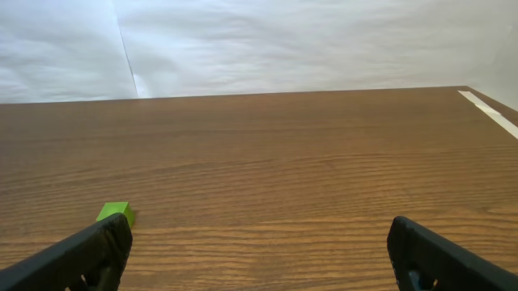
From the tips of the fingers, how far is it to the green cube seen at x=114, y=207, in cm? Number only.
26.7
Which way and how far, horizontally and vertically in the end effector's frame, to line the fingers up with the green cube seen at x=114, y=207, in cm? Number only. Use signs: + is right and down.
[-16.9, 13.1]
